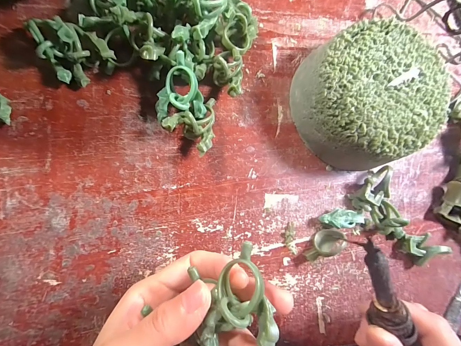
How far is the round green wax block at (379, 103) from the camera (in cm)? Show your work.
Edge pixels: (289, 94), (451, 94)
True span ≈ 12.7 cm
Apparent span = 451 − 289 = 162 px
Focal length ≈ 240 px
Distance from the camera = focal length × true span / apparent span = 240 × 12.7 / 162 = 18.8 cm
